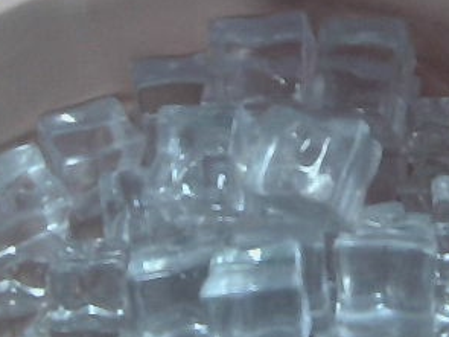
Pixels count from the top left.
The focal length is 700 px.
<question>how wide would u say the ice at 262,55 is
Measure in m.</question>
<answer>0.024 m</answer>
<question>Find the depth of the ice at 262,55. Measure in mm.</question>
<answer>162 mm</answer>
